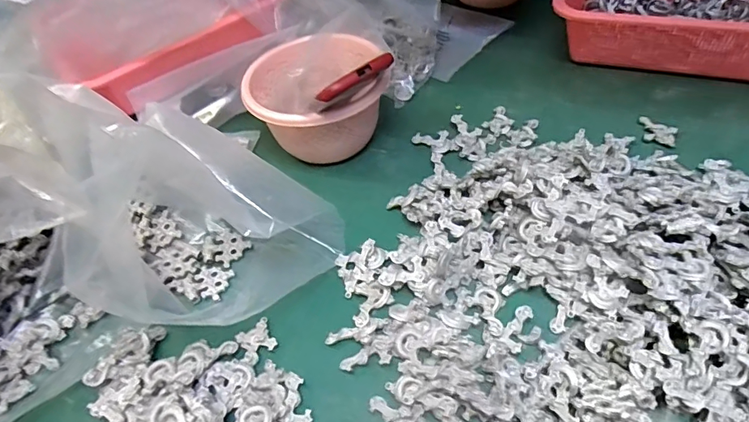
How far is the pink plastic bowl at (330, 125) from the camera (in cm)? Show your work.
Endpoints: (240, 86), (387, 86)
True span ≈ 15.8 cm
Span in the image = 387 - 240 = 147 px
Focal length ≈ 480 px
Distance = focal length · true span / span in the image = 480 · 15.8 / 147 = 51.6 cm
